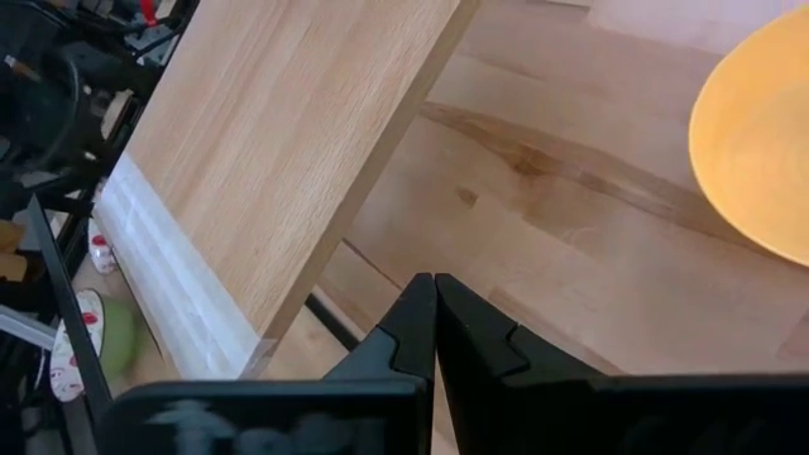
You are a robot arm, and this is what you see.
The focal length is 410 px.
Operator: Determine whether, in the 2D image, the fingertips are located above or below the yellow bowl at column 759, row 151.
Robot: Below.
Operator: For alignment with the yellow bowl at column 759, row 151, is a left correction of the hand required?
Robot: No.
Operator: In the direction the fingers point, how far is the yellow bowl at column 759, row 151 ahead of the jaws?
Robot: 105 millimeters.
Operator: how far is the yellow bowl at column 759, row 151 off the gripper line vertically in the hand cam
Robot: 21 millimeters up.
